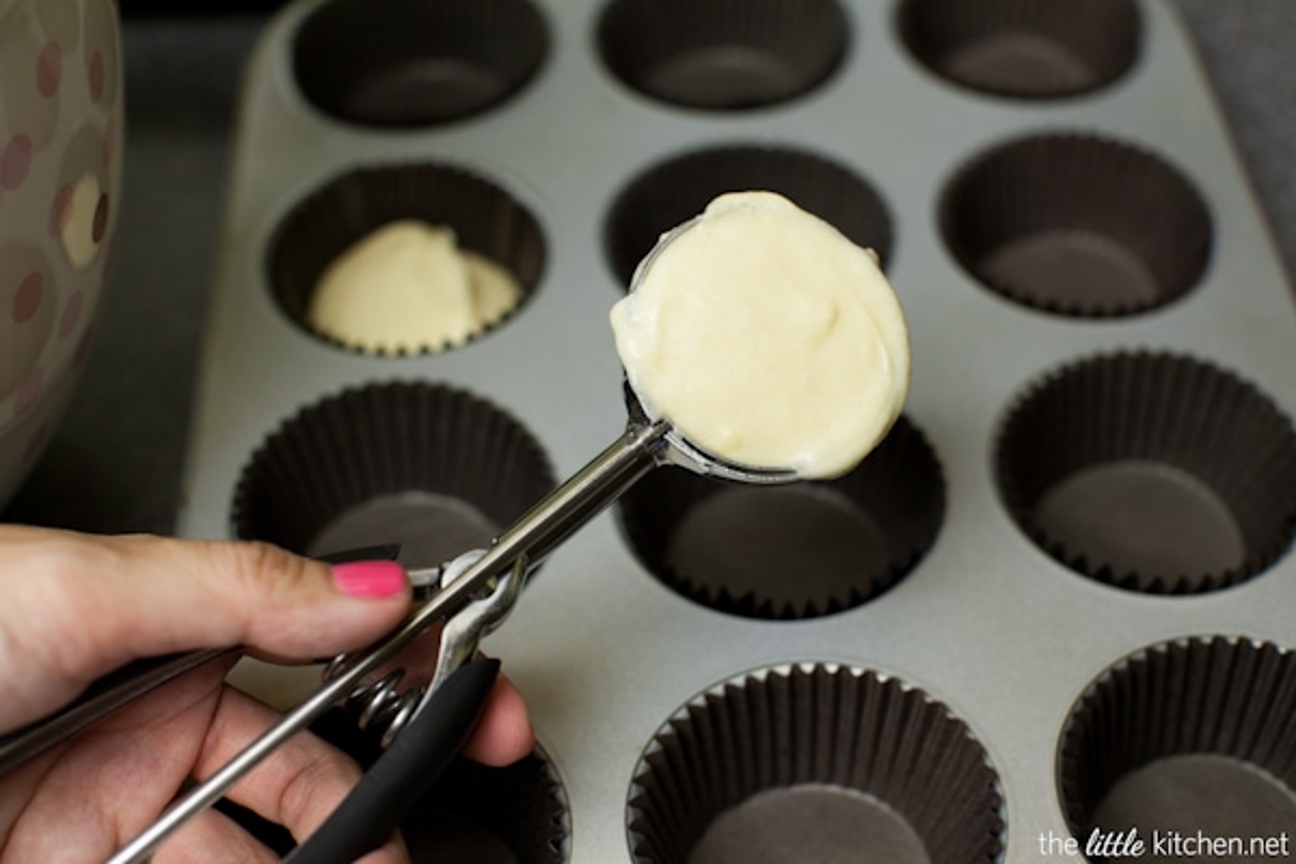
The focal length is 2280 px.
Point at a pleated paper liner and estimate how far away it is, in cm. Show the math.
Location: (791, 534)
Opposite edges: (636, 551), (942, 513)
Size in pixels = sqrt((942 - 636)**2 + (551 - 513)**2) = 308 px
Real size ~ 6.6 cm
Depth = focal length * real size / size in pixels = 2280 * 6.6 / 308 = 48.9 cm
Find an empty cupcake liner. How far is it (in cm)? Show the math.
Location: (392, 474)
Opposite edges: (236, 491), (547, 461)
Size in pixels = sqrt((547 - 236)**2 + (491 - 461)**2) = 312 px
Real size ~ 6.6 cm
Depth = focal length * real size / size in pixels = 2280 * 6.6 / 312 = 48.2 cm
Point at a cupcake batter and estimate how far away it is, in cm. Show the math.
Location: (767, 338)
Opposite edges: (651, 264), (893, 420)
Size in pixels = sqrt((893 - 651)**2 + (420 - 264)**2) = 288 px
Real size ~ 5.1 cm
Depth = focal length * real size / size in pixels = 2280 * 5.1 / 288 = 40.4 cm
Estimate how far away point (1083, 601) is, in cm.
43.9
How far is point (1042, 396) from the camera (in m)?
0.475
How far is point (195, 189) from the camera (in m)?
0.555
